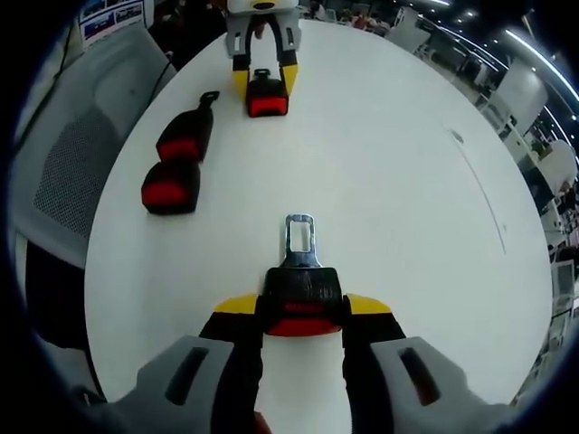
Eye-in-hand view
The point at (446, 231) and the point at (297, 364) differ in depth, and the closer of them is the point at (297, 364).
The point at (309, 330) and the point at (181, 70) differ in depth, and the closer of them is the point at (309, 330).
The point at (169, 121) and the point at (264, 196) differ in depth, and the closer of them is the point at (264, 196).
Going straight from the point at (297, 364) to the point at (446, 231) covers 0.219m.
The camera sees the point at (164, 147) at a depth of 0.142m.
